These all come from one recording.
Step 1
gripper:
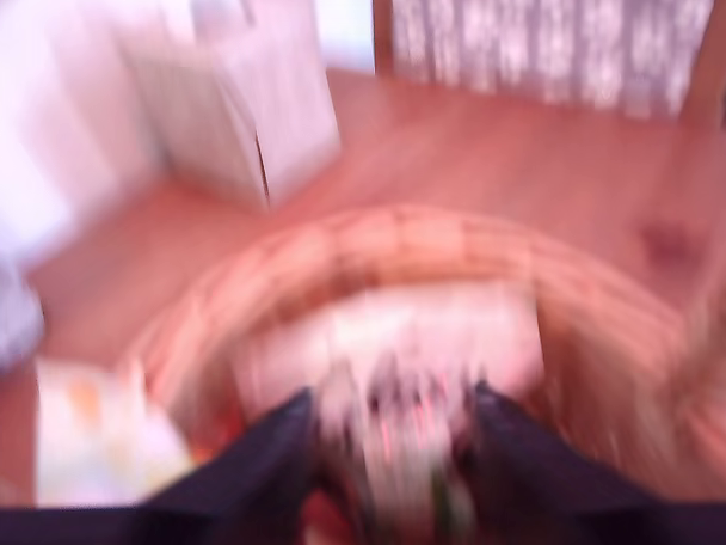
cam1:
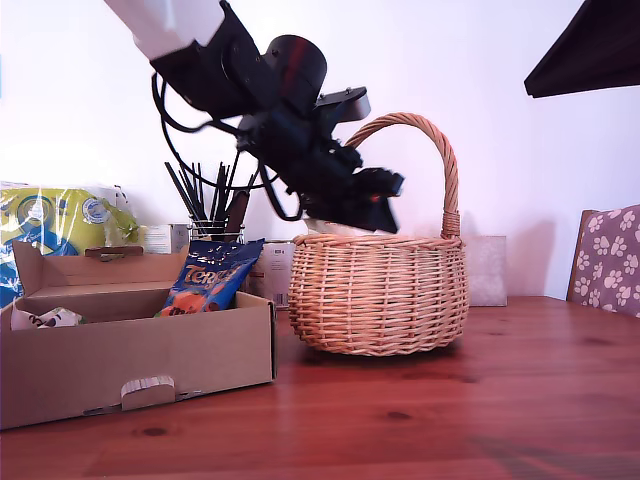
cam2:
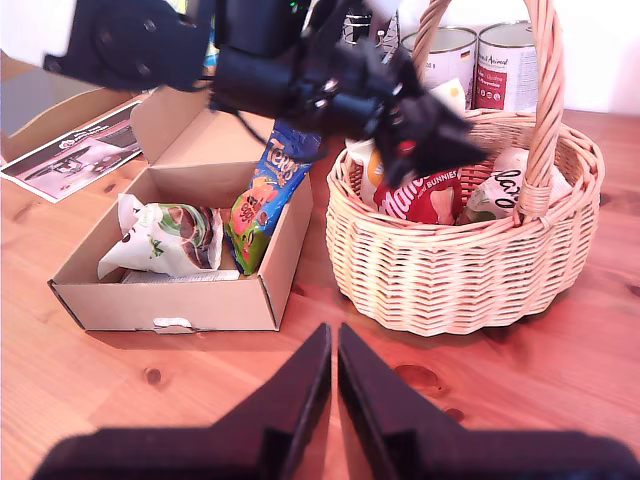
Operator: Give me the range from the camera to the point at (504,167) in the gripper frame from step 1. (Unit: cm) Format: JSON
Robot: {"answer_cm": 39.8}
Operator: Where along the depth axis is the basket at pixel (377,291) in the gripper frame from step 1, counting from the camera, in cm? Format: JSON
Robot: {"answer_cm": 20.3}
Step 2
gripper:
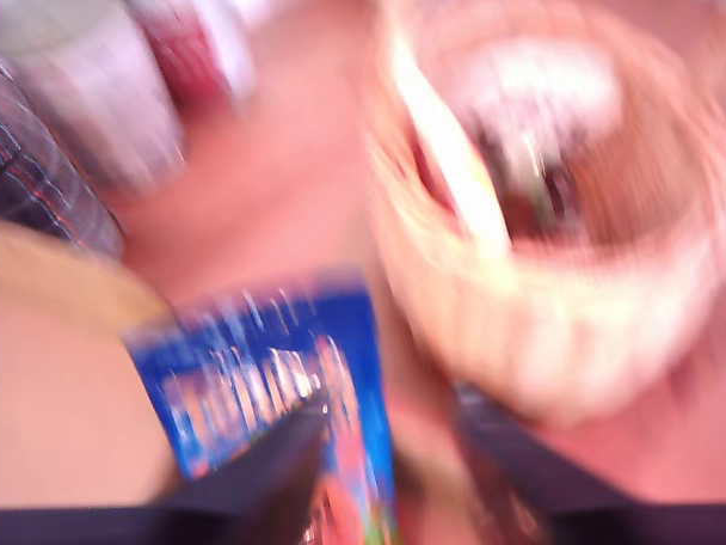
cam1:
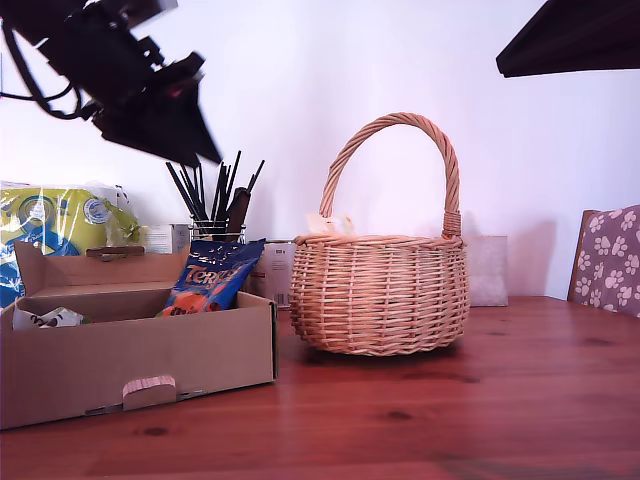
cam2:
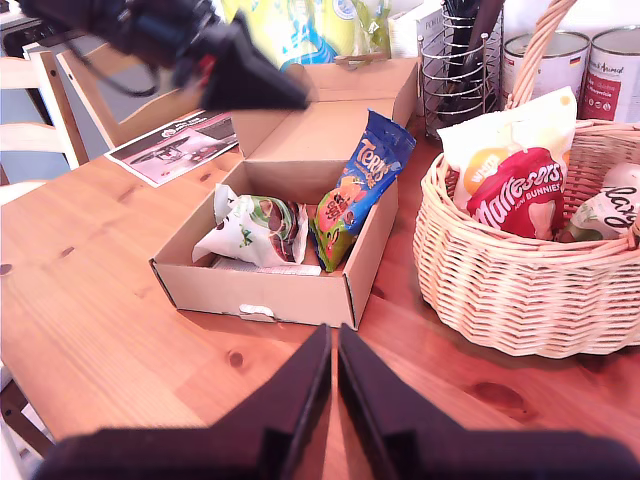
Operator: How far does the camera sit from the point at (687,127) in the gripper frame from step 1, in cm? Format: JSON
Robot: {"answer_cm": 39.6}
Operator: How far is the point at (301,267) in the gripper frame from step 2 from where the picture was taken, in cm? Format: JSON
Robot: {"answer_cm": 38.0}
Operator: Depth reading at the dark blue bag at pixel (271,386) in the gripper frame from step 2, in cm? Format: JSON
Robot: {"answer_cm": 24.5}
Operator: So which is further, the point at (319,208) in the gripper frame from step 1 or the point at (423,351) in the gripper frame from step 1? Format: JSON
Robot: {"answer": "point at (319,208) in the gripper frame from step 1"}
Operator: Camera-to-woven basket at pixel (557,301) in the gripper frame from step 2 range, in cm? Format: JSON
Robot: {"answer_cm": 23.2}
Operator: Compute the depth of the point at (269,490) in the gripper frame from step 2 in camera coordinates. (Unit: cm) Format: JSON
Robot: {"answer_cm": 8.5}
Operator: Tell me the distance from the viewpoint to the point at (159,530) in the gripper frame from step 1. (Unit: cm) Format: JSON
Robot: {"answer_cm": 6.1}
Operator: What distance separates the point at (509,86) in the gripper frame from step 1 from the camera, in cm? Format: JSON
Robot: {"answer_cm": 47.8}
